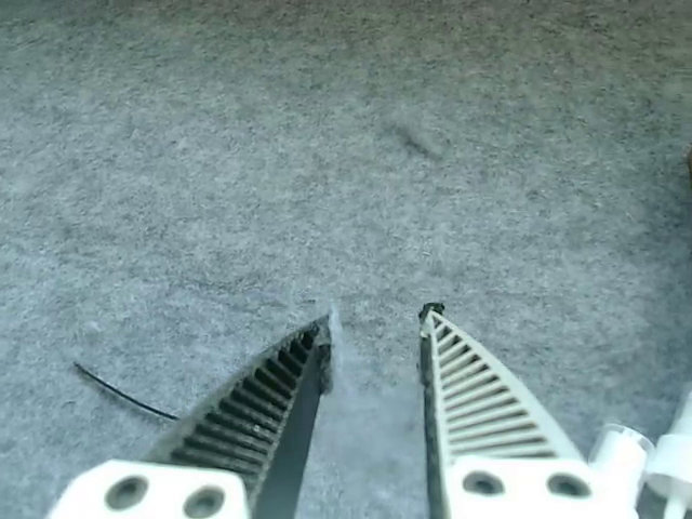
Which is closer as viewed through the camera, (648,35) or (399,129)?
(399,129)

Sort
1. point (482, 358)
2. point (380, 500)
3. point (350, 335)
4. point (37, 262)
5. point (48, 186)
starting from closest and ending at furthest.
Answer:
point (482, 358), point (380, 500), point (350, 335), point (37, 262), point (48, 186)

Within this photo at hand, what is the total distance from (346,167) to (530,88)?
11.5 centimetres

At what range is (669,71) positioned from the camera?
0.275 metres

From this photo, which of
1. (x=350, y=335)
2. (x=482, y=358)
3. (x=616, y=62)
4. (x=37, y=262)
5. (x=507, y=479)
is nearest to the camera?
(x=507, y=479)

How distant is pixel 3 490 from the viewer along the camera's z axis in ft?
0.605

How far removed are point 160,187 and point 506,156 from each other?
17.9cm

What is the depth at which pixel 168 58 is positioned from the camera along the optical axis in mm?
304

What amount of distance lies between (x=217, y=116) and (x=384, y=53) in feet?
0.349

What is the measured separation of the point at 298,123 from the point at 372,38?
8.1 cm

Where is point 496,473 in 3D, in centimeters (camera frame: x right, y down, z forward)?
(2.3, 3.3, 7.4)

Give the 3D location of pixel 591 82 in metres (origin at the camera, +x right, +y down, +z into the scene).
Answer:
(0.138, -0.099, 0.275)

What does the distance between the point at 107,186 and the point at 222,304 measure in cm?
9.8

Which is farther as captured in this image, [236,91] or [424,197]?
[236,91]

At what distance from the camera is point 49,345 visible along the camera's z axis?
213mm

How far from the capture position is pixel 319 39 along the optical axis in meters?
0.305

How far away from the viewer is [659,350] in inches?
7.78

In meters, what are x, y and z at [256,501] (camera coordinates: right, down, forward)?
(-0.014, 0.037, 0.075)

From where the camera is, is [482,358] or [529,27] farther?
[529,27]

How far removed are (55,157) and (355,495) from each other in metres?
0.233

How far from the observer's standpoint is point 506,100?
27.1cm

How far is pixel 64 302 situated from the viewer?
0.223 m

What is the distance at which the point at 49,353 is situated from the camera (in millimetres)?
211
